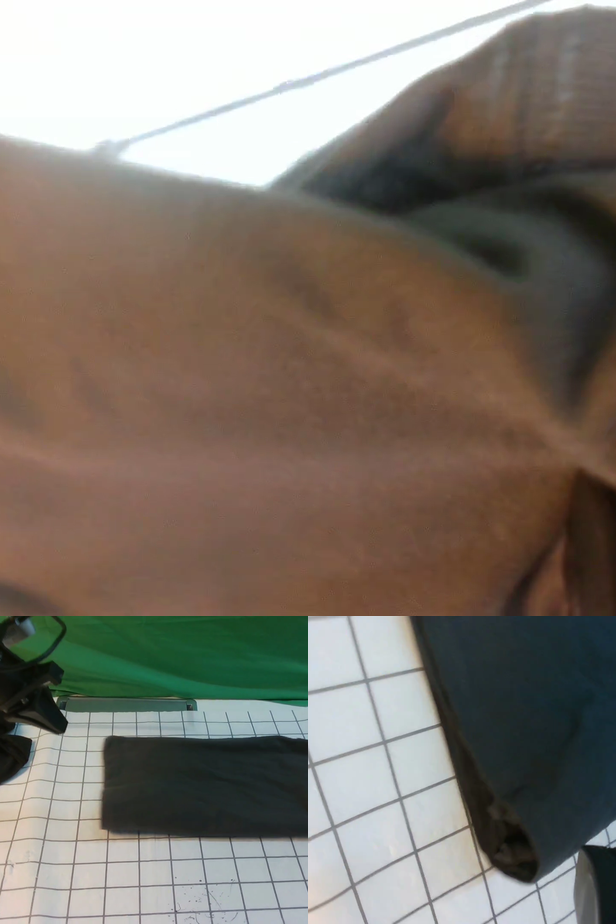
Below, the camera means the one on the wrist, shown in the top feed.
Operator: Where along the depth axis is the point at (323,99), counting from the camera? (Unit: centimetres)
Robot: about 18.5cm
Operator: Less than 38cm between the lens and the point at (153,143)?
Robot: yes
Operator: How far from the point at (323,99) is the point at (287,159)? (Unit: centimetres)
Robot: about 1.7cm
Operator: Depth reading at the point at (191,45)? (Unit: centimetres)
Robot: about 18.2cm
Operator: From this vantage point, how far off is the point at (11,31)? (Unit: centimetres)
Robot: about 18.3cm
